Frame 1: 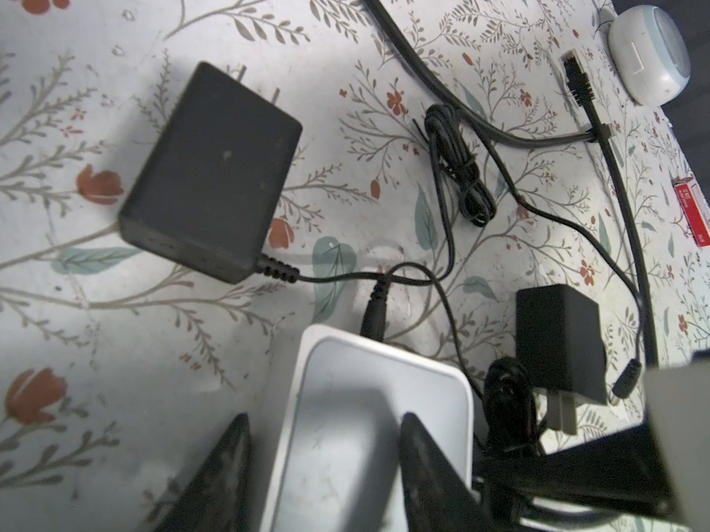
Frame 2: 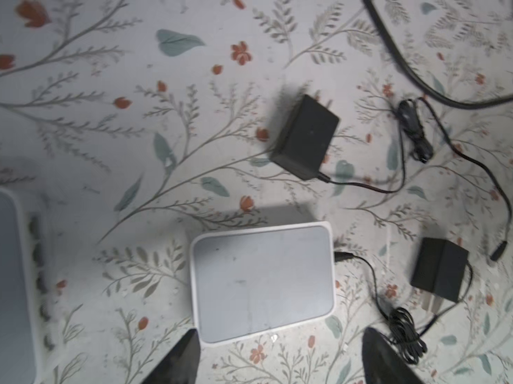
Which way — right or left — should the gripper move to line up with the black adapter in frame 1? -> left
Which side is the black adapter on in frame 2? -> right
